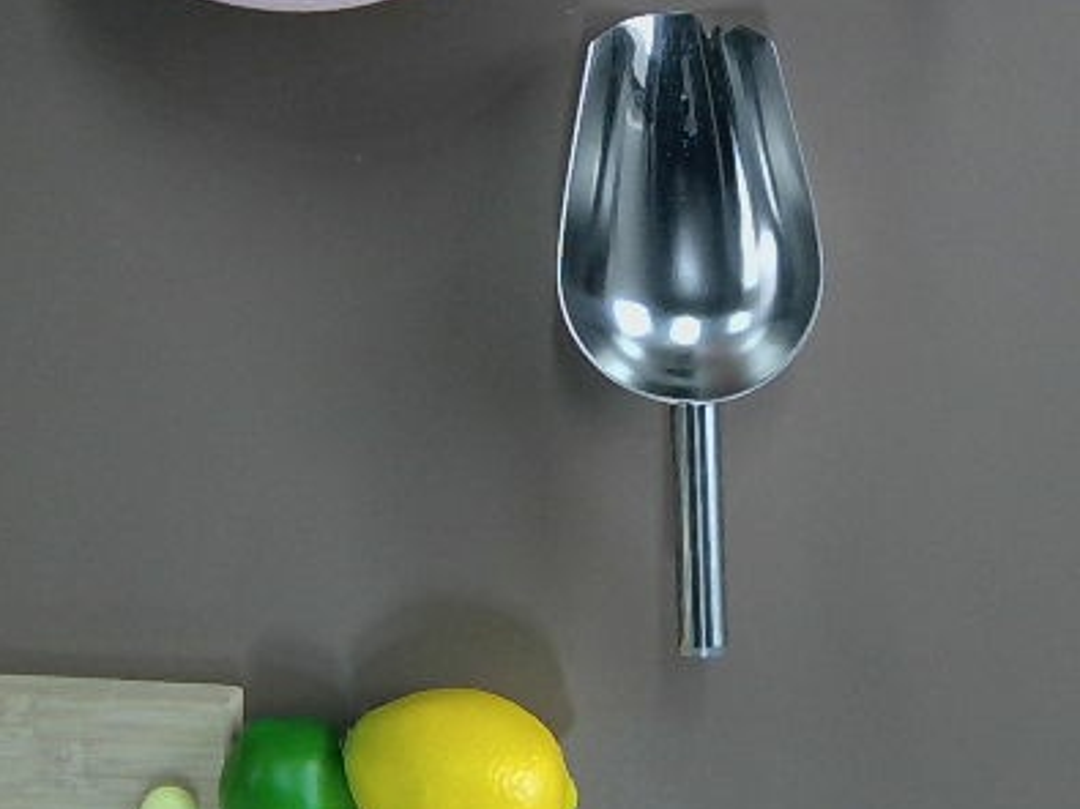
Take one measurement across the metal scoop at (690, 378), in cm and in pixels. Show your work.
Real size: about 23.8 cm
Edges: (690, 15), (690, 654)
Size in the image = 654 - 15 = 639 px
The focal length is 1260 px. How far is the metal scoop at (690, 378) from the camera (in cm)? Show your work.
Distance from the camera = focal length * real size / size in the image = 1260 * 23.8 / 639 = 46.9 cm
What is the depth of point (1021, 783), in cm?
53.6
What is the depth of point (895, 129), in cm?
49.7
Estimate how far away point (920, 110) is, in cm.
49.6
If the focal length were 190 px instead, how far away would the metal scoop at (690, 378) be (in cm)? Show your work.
Distance from the camera = focal length * real size / size in the image = 190 * 23.8 / 639 = 7.1 cm
